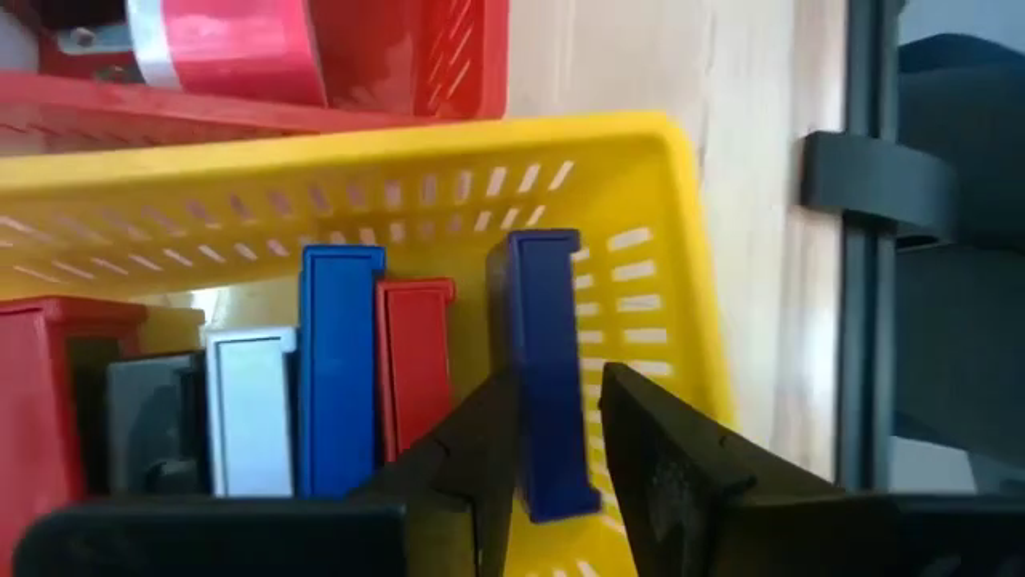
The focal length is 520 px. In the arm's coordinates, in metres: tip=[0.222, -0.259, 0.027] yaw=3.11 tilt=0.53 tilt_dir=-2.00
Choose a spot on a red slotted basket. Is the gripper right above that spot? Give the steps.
Red slotted basket: pixel (414, 53)
Going straight down, the gripper lands at: (564, 384)
Gap right in the image ≈ -0.033 m
Gap up in the image ≈ 0.091 m
Image right, in the arm's axes = (cos(yaw), sin(yaw)) = (cos(3.11), sin(3.11)) = (-1.000, 0.032)
Image up, in the arm's axes = (-sin(yaw), cos(yaw)) = (-0.032, -1.000)
Move = gap right · image right + gap up · image up = -0.033 · (-1.000, 0.032) + 0.091 · (-0.032, -1.000) = (0.030, -0.092) m
Target = tip + move = (0.222, -0.259) + (0.030, -0.092) = (0.252, -0.351) m
Distance to move = √(0.030² + (-0.092)²) = 0.097 m
Lined up (within 0.02 m)? 0.097 ≥ 0.02, so no
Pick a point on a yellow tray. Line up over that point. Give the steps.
Yellow tray: pixel (136, 225)
Going straight down, the gripper lands at: (564, 384)
Gap right in the image ≈ -0.083 m
Gap up in the image ≈ 0.030 m
Image right, in the arm's axes = (cos(yaw), sin(yaw)) = (cos(3.11), sin(3.11)) = (-1.000, 0.032)
Image up, in the arm's axes = (-sin(yaw), cos(yaw)) = (-0.032, -1.000)
Move = gap right · image right + gap up · image up = -0.083 · (-1.000, 0.032) + 0.030 · (-0.032, -1.000) = (0.082, -0.033) m
Target = tip + move = (0.222, -0.259) + (0.082, -0.033) = (0.304, -0.292) m
Distance to move = √(0.082² + (-0.033)²) = 0.088 m
Lined up already (within 0.02 m)? 0.088 ≥ 0.02, so no
